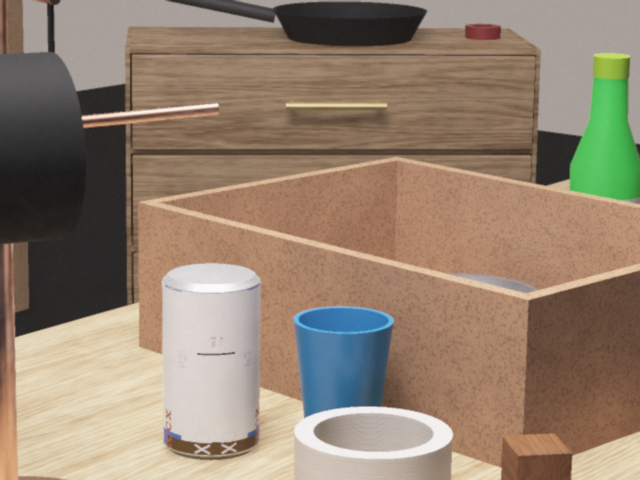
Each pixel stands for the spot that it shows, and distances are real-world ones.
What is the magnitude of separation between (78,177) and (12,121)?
0.142 feet

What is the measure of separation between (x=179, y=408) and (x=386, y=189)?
47.7 centimetres

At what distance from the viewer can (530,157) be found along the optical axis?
2.862 metres

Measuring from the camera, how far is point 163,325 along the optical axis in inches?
50.10

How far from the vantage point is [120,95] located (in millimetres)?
7253

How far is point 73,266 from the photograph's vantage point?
4618 mm

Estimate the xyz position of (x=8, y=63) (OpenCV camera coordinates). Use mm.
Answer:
(-155, -88, 939)

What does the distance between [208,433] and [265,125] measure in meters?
1.583

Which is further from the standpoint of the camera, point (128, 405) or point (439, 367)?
point (128, 405)

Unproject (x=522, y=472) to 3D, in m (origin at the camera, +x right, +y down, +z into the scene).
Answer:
(0.125, 0.144, 1.172)

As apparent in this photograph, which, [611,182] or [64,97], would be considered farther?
[611,182]

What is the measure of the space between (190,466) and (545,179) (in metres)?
4.582

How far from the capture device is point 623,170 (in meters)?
1.557

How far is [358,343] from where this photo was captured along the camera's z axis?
4.108 feet

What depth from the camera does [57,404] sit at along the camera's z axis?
1385mm

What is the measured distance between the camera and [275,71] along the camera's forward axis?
280.2cm

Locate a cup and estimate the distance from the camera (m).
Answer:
(342, 357), 1.254 m

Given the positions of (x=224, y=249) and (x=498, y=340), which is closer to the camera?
(x=498, y=340)
